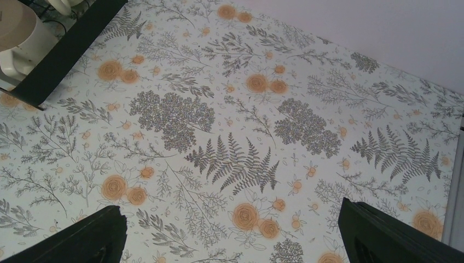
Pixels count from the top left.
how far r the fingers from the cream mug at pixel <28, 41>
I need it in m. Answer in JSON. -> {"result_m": 0.446}
